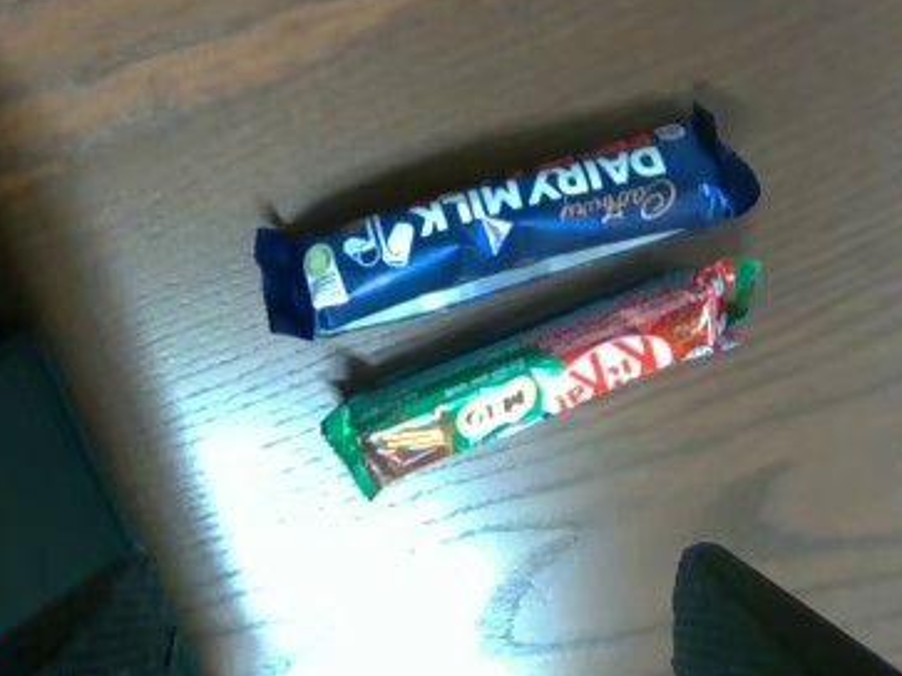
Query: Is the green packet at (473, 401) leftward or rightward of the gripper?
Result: I'd say right.
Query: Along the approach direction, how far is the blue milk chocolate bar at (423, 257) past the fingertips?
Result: That'd be 146 millimetres.
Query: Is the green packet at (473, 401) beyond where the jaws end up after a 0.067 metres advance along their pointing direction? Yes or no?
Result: Yes
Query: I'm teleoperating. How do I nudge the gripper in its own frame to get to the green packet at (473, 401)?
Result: The gripper should go 19 millimetres to the right, 56 millimetres down and 143 millimetres forward.
